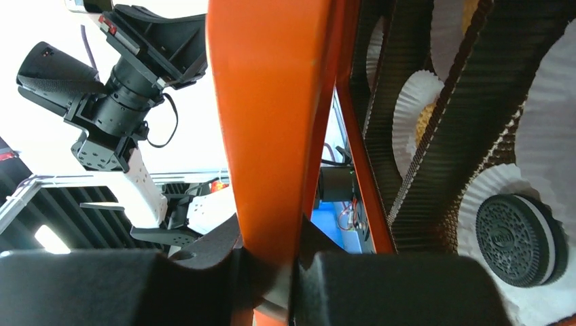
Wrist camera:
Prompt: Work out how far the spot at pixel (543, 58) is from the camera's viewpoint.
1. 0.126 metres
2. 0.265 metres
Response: 1. 0.126 metres

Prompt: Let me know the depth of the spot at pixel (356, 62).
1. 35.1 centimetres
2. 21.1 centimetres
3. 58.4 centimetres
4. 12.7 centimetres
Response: 1. 35.1 centimetres

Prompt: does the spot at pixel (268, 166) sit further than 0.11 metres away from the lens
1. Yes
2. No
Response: 2. No

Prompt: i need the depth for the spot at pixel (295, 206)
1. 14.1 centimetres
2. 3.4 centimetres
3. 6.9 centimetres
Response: 3. 6.9 centimetres

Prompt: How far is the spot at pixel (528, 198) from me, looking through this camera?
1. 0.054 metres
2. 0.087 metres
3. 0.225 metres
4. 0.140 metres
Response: 4. 0.140 metres

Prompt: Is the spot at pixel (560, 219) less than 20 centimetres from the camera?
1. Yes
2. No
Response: 1. Yes

